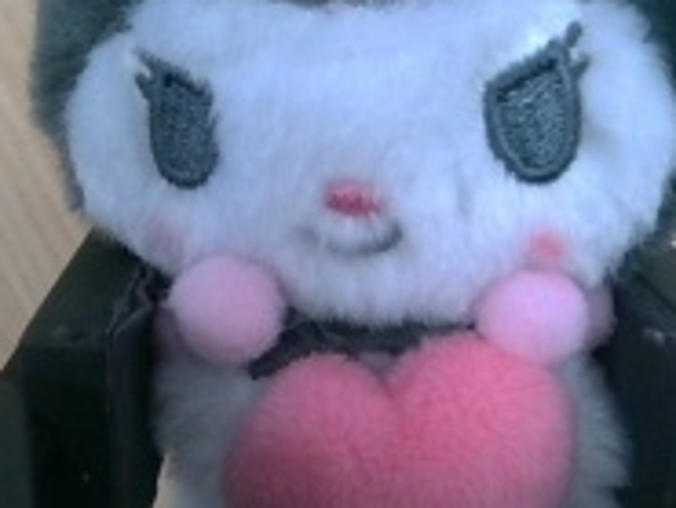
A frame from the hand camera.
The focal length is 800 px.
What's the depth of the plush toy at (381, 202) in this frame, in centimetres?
approx. 7.1 centimetres

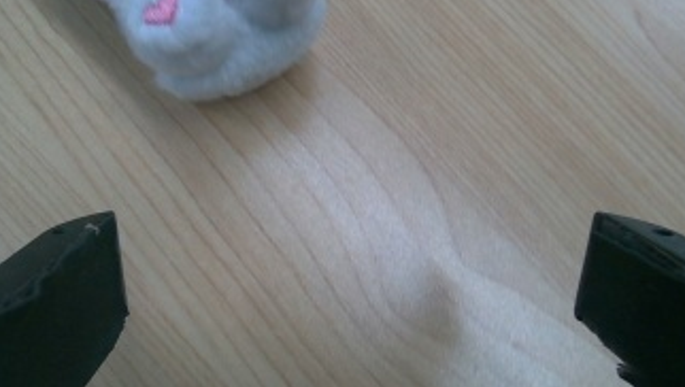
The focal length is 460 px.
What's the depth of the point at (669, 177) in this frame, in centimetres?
approx. 15.4 centimetres

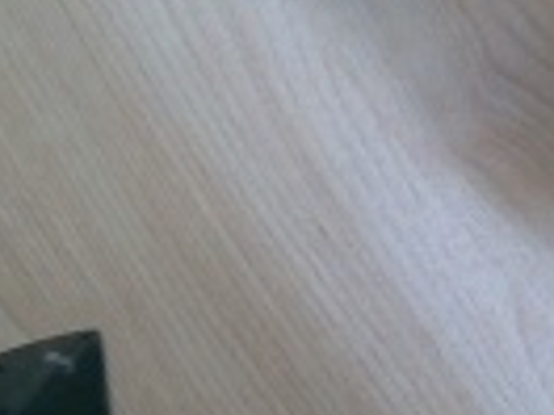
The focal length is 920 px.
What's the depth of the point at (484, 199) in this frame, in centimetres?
approx. 23.5 centimetres

